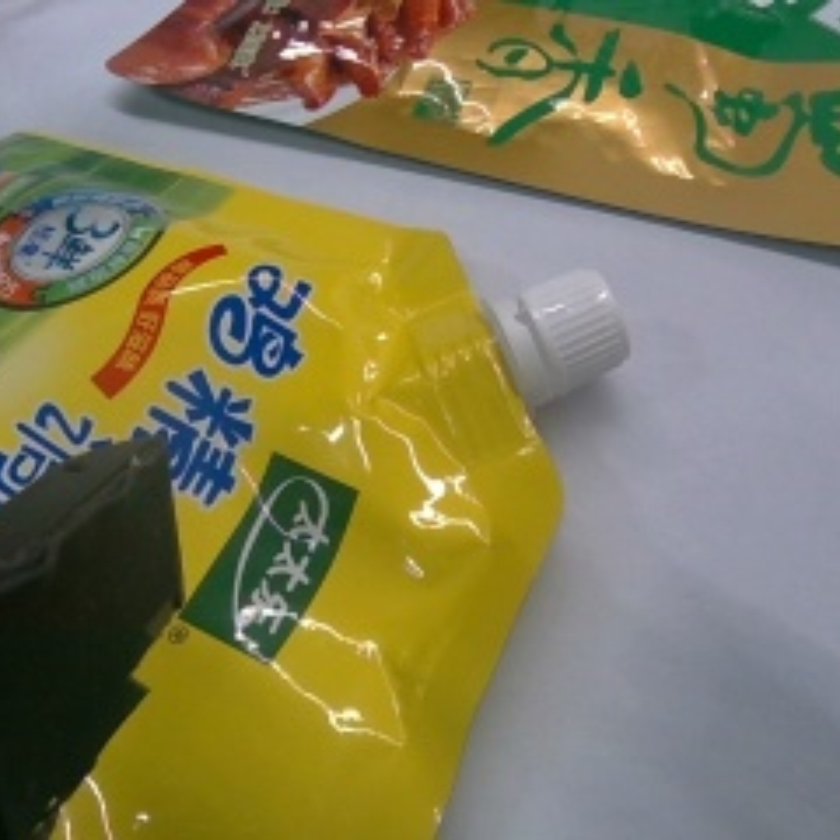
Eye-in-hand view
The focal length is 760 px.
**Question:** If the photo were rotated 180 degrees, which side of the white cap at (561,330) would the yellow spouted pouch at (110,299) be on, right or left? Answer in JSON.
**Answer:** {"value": "right"}

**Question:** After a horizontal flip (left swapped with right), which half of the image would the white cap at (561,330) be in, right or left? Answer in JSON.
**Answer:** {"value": "left"}

